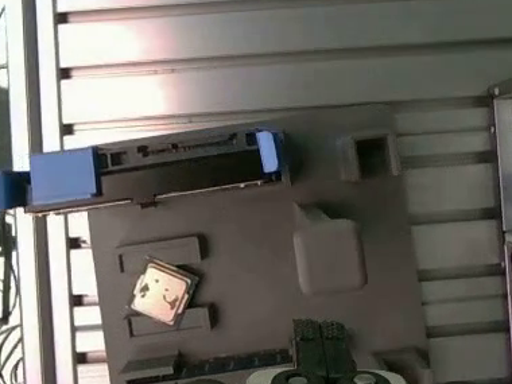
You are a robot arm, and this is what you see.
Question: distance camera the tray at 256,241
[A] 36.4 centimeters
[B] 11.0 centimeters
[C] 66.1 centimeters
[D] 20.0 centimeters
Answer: [A]

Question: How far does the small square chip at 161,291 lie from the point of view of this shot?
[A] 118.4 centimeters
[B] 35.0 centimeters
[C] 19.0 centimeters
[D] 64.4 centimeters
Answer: [B]

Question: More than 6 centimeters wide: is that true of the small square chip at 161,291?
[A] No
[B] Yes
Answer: [A]

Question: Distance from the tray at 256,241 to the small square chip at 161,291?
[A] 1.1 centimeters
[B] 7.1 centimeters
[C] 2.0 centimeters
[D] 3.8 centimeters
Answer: [B]

